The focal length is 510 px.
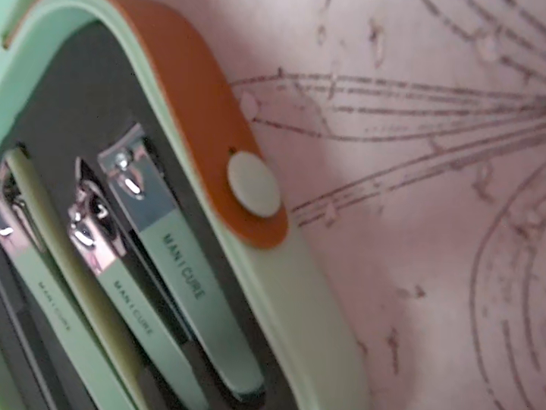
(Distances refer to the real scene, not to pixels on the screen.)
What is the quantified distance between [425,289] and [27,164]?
9.4 cm

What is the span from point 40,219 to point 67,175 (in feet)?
0.04

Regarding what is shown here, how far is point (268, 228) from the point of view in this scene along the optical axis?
89mm

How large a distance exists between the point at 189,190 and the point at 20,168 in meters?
0.05

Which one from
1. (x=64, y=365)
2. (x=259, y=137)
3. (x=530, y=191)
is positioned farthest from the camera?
(x=64, y=365)

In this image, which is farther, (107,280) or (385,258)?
(107,280)

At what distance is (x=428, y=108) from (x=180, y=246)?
0.05m

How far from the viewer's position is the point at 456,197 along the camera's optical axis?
8.3 cm

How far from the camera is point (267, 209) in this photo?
0.293 ft

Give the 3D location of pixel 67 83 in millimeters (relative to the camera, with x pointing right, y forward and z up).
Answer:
(-45, 111, 24)

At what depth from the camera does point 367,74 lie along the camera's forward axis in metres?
0.09

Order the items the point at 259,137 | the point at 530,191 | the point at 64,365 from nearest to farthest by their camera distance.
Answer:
the point at 530,191 → the point at 259,137 → the point at 64,365

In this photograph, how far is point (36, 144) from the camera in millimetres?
119

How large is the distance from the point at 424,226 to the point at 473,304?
14 mm

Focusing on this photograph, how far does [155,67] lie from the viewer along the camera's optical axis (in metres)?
0.09

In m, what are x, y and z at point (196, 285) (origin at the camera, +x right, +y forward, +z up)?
(-0.015, 0.098, -0.015)

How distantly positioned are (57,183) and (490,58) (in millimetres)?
91

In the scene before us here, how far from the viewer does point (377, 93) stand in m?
0.09

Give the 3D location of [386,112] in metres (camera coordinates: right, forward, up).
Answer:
(0.018, 0.087, 0.013)

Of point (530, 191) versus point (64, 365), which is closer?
point (530, 191)

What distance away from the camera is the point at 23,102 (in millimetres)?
119

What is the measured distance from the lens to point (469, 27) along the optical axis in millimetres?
79

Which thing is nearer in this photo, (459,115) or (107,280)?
(459,115)
